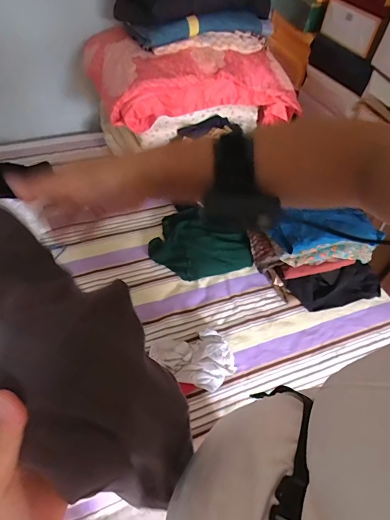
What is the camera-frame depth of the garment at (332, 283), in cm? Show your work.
Opposite edges: (295, 297), (377, 275)
Real span across the view ~ 28.4 cm
Span in the image = sqrt((377 - 295)**2 + (297 - 275)**2) = 85 px
Focal length ~ 340 px
Depth = focal length * real span / span in the image = 340 * 28.4 / 85 = 113.6 cm
